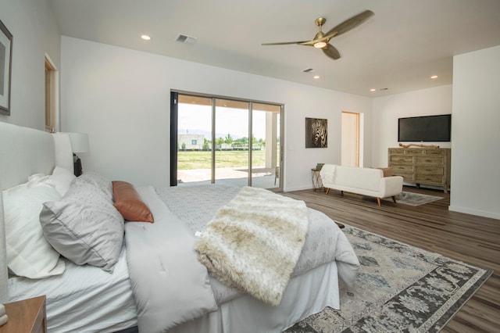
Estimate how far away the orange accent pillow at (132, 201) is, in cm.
161.3
